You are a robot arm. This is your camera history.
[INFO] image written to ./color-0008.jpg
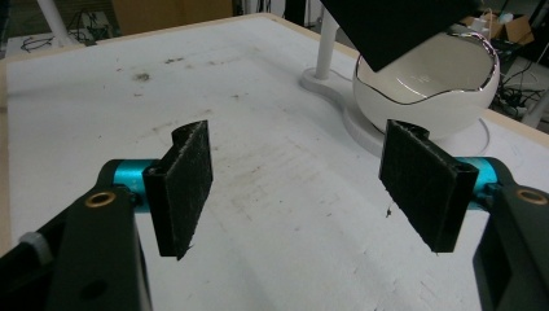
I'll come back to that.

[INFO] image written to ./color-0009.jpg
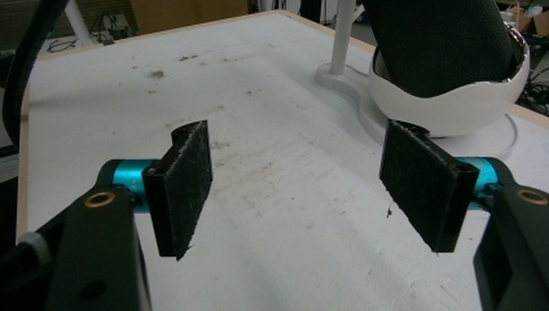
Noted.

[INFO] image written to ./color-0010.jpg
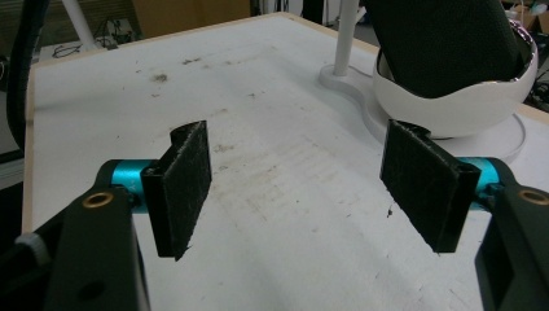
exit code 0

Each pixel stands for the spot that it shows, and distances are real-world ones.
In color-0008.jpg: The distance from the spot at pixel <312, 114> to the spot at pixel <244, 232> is 19.1 centimeters.
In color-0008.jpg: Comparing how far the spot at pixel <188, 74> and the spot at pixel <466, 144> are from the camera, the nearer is the spot at pixel <466, 144>.
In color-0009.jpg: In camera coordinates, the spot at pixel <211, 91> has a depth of 39.3 centimeters.
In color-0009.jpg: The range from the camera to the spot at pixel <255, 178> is 26.7 centimeters.
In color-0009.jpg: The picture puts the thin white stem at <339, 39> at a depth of 37.3 centimeters.
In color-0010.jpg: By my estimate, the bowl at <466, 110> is 23.4 centimeters from the camera.
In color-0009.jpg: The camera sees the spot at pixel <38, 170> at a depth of 27.9 centimeters.
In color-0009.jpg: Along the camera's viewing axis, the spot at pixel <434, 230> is 8.1 centimeters out.
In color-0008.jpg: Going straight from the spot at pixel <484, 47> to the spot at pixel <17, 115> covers 52.5 centimeters.
